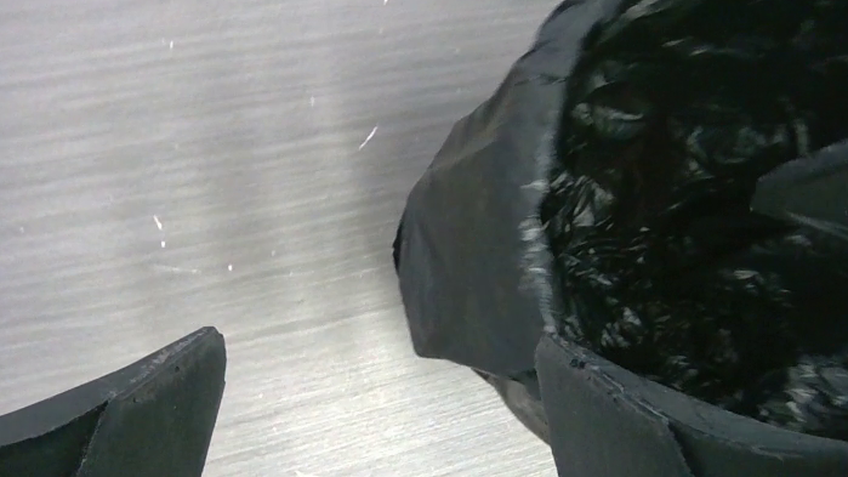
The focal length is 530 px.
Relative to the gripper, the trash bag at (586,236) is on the right.
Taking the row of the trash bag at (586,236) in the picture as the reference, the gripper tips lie below it.
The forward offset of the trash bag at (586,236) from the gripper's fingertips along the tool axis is 0.205 m.
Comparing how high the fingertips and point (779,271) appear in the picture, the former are lower.
